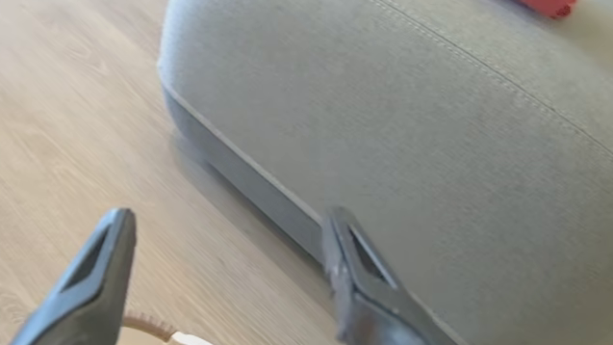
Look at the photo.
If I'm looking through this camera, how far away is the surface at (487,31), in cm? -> I'd say 42 cm.
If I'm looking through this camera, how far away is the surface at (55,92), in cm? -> I'd say 66 cm.
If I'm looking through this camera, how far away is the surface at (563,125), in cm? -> I'd say 39 cm.
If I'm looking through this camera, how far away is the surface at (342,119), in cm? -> I'd say 46 cm.
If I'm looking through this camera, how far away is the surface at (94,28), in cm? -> I'd say 81 cm.
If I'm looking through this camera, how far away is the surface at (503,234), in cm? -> I'd say 42 cm.
